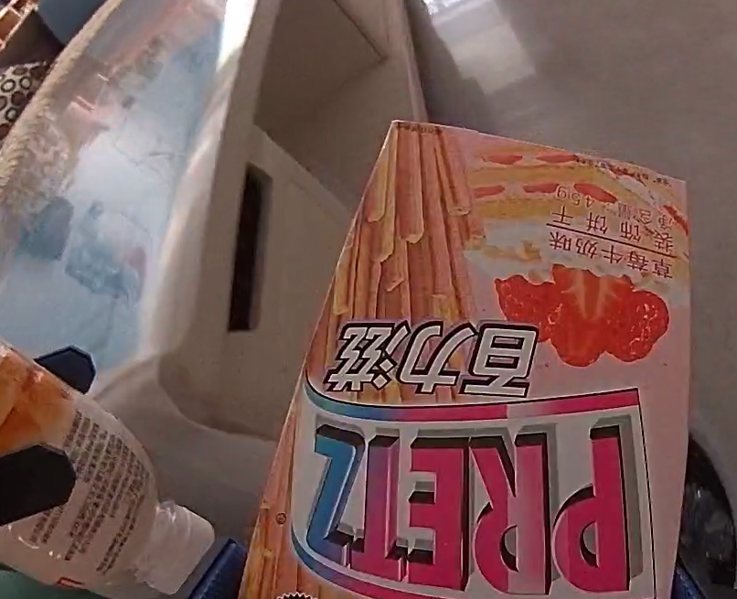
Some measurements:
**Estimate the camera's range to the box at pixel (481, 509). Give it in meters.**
Approximately 0.093 m.

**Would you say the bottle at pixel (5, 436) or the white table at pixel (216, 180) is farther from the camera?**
I think the white table.

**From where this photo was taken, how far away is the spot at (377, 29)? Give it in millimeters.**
Around 892 mm.

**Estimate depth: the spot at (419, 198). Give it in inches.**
Its depth is about 5.3 in.

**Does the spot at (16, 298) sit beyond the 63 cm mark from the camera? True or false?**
false

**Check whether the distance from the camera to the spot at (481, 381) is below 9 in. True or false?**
true

